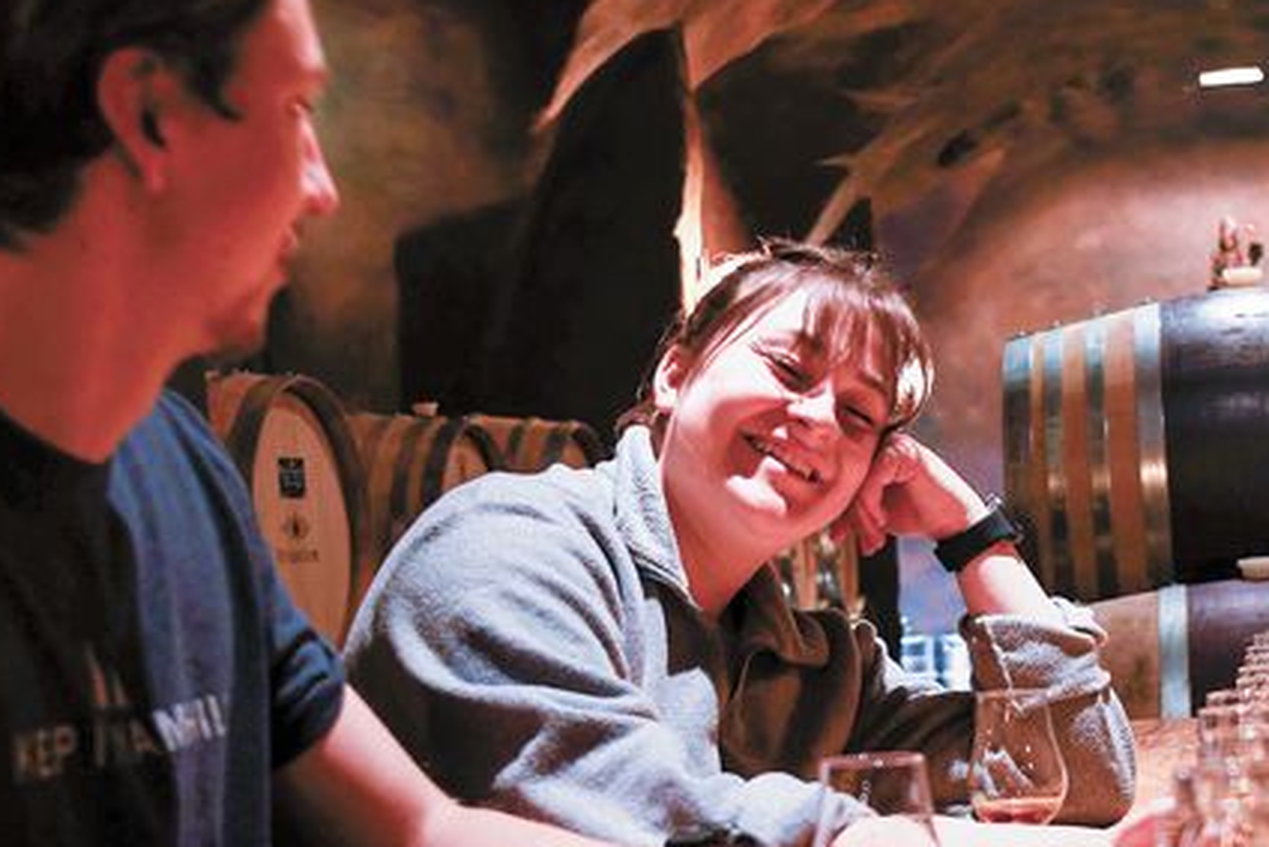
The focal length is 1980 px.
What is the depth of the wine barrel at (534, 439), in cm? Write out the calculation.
Opposite edges: (468, 424), (597, 432)
True span ≈ 35.0 cm
Span in the image = √((597 − 468)² + (432 − 424)²) = 129 px
Depth = focal length × true span / span in the image = 1980 × 35.0 / 129 = 537.2 cm
